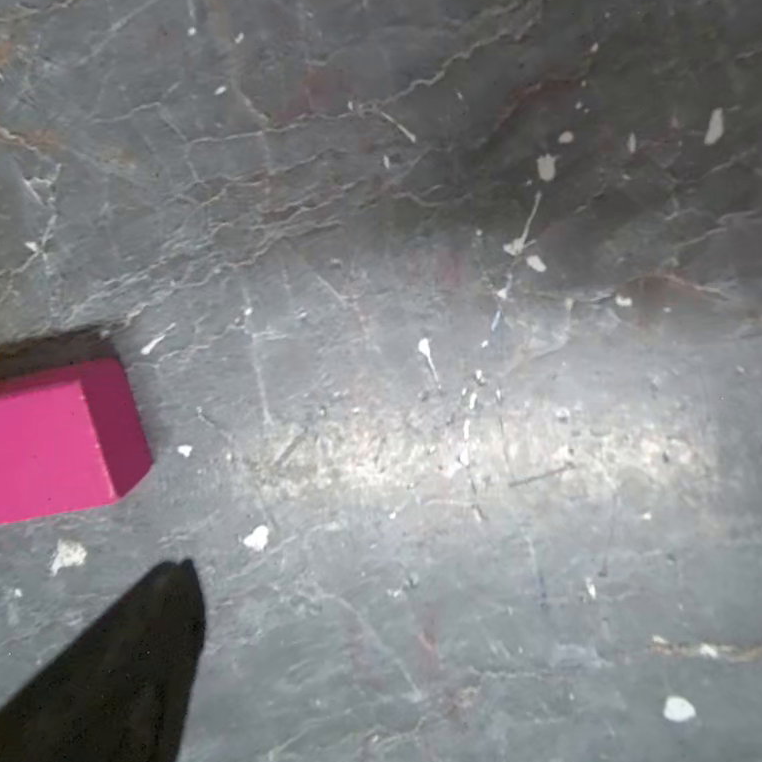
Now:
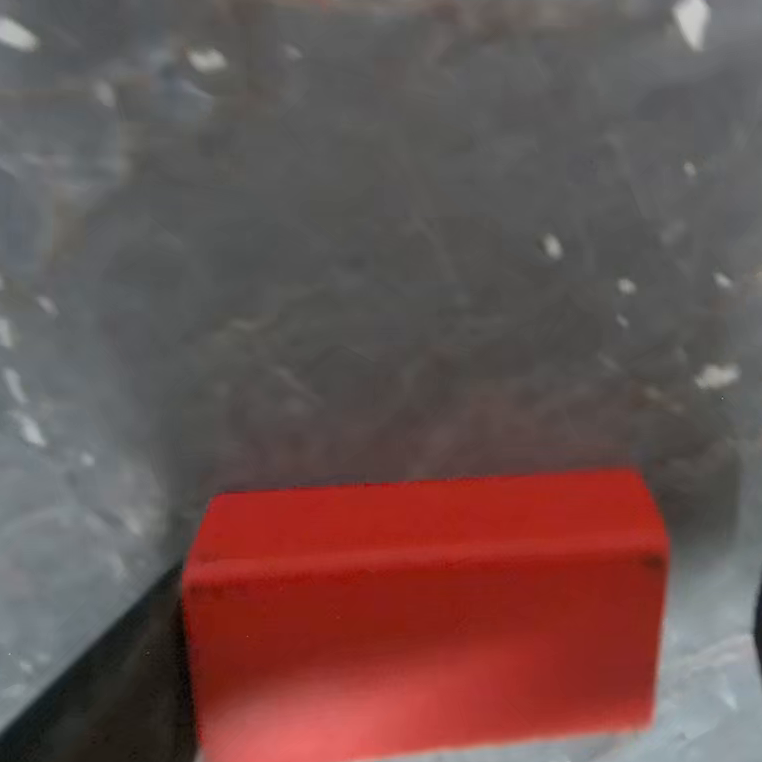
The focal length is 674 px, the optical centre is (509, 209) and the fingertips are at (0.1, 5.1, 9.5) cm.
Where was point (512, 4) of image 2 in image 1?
out of view
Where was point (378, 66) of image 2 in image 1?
[709, 329]
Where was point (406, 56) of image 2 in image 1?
[725, 329]
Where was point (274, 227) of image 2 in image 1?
[626, 392]
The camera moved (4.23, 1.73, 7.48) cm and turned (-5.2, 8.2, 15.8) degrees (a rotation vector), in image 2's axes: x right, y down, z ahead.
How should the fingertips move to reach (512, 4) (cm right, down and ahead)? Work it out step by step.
Match in image 1: out of view, so can't triangulate
Depth ≈ 8.2 cm
Right of the camera ≈ 0.0 cm
Down from the camera ≈ -2.3 cm
Offset = (right, down, depth) − fingertips = (0.0, -2.3, 8.2) − (0.1, 5.1, 9.5) = (-0.1, -7.4, -1.3) cm
Between the fingers? no
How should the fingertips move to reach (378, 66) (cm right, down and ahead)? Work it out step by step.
Match in image 1: (709, 329)
Lens distortion: small
Without the rotation = (709, 329) rotated by (5.2, -8.2, -15.8) degrees = (623, 221)
Shift in x = 623 − 378 = 245 px
Pixels from centre = 623 − 509 = 114 px
Depth = (focal length × move right − pixels from centre × move ahead) / shift = (674 × 4.23 − 114 × 7.48) / 245 = (2851.02 − 852.72) / 245 = 1998.3 / 245 = 8.2 cm
Right of the camera = (x − centre x) × depth / focal length = (378 − 509) × 8.2 / 674 = -1.6 cm
Down from the camera = (y − centre y) × depth / focal length = (66 − 209) × 8.2 / 674 = -1.7 cm
Offset = (right, down, depth) − fingertips = (-1.6, -1.7, 8.2) − (0.1, 5.1, 9.5) = (-1.7, -6.8, -1.3) cm
Between the fingers? no
